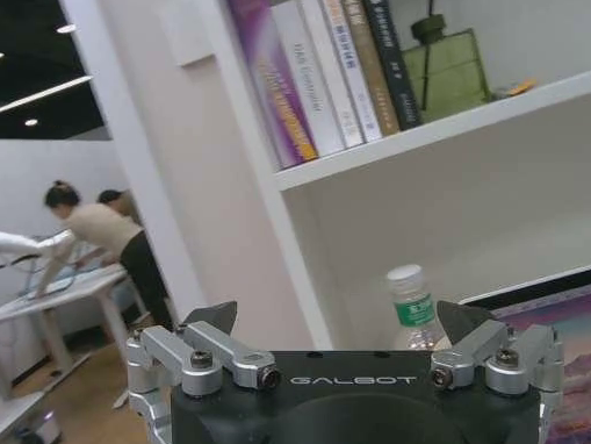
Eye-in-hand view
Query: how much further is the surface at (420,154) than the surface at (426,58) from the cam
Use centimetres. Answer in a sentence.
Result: My estimate is 14.1 cm.
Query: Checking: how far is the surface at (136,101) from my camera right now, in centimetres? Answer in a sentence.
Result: I'd say 70.5 cm.
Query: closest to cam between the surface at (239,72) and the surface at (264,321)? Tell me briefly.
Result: The surface at (239,72).
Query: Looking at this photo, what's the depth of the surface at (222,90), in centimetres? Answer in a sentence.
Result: It's 68.7 cm away.
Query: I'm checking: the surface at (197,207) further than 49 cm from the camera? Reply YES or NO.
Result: YES
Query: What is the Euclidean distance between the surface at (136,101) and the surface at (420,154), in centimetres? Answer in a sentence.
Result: It's about 43.9 cm.
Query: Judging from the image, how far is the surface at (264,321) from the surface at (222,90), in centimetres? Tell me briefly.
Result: About 36.8 cm, straight-line.
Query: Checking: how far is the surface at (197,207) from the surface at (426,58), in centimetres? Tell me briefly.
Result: Estimated: 40.3 cm.
